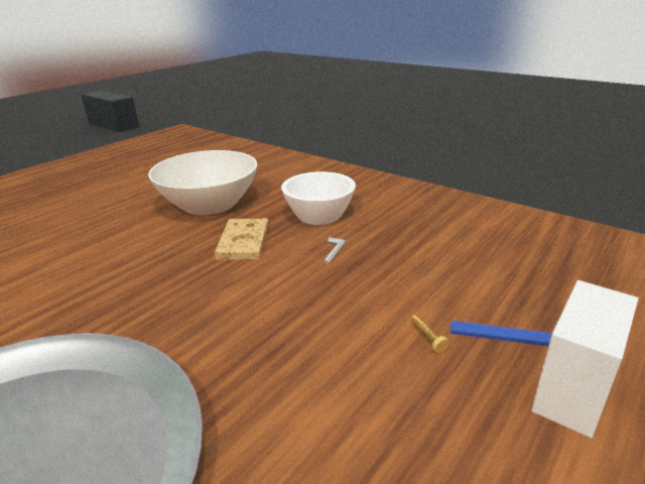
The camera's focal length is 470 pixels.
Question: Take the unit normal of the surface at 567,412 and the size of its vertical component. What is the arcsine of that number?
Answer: About 0 degrees

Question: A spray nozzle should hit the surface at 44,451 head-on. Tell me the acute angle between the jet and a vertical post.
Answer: About 0 degrees

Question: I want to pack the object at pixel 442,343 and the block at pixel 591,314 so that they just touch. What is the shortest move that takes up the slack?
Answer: About 62mm

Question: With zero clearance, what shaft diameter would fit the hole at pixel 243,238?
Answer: About 21mm

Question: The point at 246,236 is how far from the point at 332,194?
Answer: About 118mm

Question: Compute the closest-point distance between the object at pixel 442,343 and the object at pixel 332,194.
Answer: About 166mm

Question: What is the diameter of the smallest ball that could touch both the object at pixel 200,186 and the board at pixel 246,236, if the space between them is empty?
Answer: About 22mm

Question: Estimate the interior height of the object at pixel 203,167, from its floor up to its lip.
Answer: About 43mm

